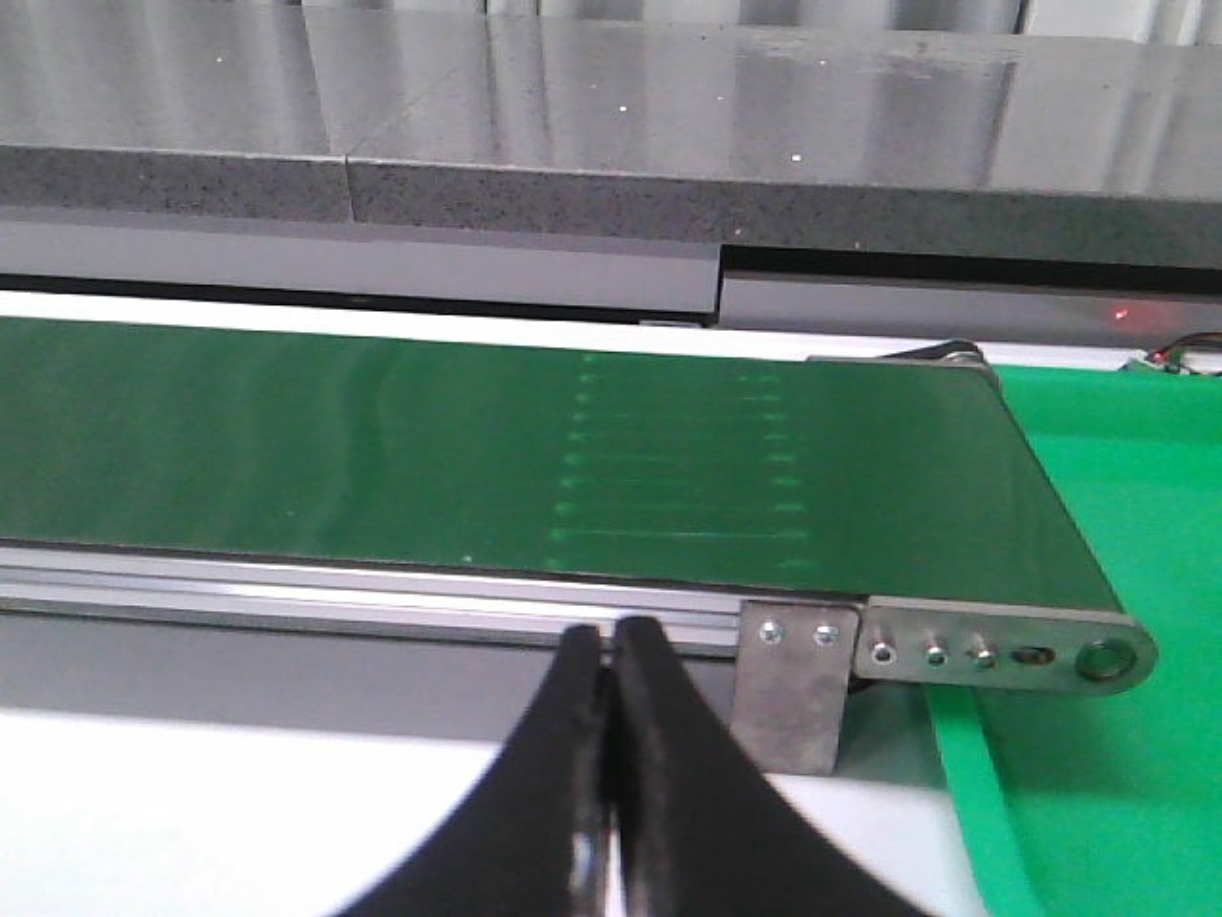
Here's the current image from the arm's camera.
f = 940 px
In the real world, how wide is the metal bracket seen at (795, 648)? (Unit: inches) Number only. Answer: 1.3
